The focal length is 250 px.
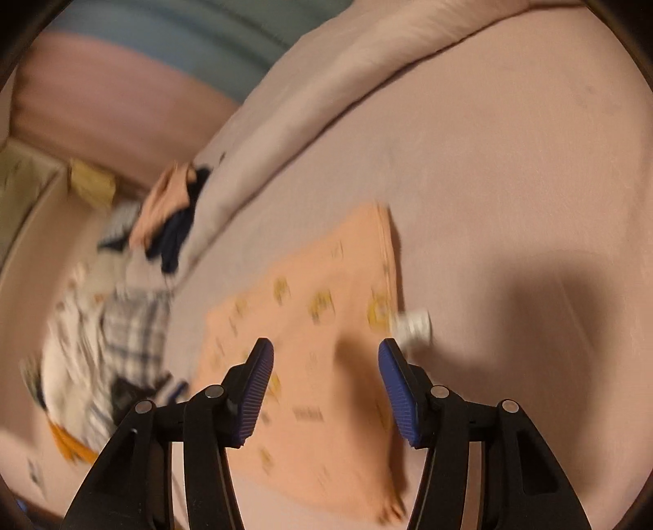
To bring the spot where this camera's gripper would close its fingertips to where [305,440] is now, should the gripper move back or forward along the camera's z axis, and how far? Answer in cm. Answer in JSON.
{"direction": "forward", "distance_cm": 2.4}

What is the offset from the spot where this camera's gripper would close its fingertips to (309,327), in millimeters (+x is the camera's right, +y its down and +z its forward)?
(-14, 2, 67)

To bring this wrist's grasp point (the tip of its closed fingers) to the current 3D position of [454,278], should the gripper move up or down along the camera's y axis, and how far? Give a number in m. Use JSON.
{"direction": "up", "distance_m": 0.037}

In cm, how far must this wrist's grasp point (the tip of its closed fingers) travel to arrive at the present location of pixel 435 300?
6.6

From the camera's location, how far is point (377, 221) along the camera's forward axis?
0.182 m

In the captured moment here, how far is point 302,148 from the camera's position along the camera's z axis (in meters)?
0.349

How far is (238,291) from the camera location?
0.343 m

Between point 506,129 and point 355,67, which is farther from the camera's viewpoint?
point 355,67

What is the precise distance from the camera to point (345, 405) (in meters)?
0.144

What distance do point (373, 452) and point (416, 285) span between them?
0.339 ft

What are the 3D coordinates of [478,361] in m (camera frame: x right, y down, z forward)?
(0.075, 0.040, 0.102)

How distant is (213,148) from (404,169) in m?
0.889

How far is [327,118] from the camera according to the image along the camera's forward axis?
30.1cm

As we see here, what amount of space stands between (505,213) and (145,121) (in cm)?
140.4

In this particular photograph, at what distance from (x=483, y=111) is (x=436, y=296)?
0.155 metres

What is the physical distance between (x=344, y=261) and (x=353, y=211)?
4.8 centimetres

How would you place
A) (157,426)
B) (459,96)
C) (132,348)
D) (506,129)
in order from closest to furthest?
1. (157,426)
2. (506,129)
3. (459,96)
4. (132,348)

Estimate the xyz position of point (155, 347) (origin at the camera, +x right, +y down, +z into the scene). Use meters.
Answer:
(-0.570, 0.230, 0.686)

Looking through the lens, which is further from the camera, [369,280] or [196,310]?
[196,310]

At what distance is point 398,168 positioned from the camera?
0.189 m

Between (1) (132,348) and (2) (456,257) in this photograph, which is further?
(1) (132,348)

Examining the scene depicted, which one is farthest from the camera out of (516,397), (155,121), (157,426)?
(155,121)

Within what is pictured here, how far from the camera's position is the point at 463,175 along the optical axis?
14.0cm

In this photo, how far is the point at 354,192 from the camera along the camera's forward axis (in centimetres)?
22.3

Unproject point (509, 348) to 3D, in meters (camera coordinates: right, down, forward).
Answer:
(0.087, 0.032, 0.092)

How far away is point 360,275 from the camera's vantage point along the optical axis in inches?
6.92

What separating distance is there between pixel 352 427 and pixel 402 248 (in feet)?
0.392
